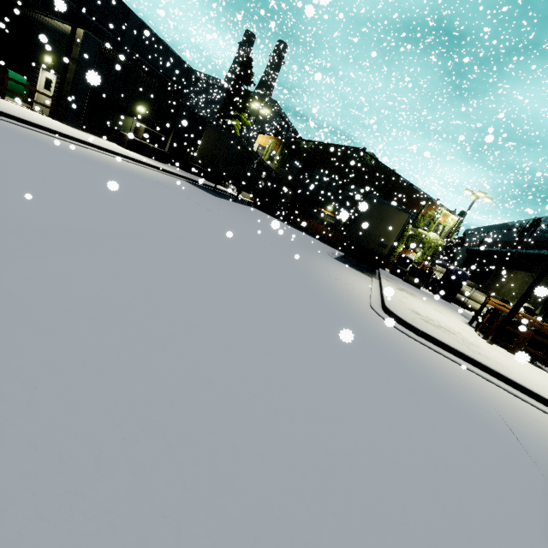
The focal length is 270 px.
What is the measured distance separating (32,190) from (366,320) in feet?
25.2

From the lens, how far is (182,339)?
9.96 feet

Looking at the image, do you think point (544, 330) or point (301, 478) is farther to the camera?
point (544, 330)

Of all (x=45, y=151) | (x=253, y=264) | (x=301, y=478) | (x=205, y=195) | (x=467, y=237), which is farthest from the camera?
(x=467, y=237)

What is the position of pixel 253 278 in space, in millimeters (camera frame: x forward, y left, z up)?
(6109, 468, -105)

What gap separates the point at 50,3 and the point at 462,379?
3156cm

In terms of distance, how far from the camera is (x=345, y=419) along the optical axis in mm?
3006

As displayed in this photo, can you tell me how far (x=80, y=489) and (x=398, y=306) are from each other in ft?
32.5

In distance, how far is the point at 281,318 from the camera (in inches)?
189

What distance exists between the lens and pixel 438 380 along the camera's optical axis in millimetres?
5434

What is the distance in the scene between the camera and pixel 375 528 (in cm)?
201

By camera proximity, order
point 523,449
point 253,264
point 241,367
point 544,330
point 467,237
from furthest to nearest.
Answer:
point 467,237 → point 544,330 → point 253,264 → point 523,449 → point 241,367

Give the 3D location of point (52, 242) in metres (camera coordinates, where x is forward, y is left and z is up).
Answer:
(3.69, 2.98, 0.42)

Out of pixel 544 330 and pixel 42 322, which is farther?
pixel 544 330

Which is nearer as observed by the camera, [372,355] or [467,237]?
[372,355]

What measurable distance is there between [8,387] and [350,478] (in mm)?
2634

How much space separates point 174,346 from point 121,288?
3.84ft

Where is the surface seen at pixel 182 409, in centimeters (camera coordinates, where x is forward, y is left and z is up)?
(221, 74, -110)

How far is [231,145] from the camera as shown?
60.3 feet

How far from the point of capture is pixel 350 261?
19.7 m

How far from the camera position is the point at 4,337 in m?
2.09

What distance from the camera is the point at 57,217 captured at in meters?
4.47

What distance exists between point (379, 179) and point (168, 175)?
21.8 meters
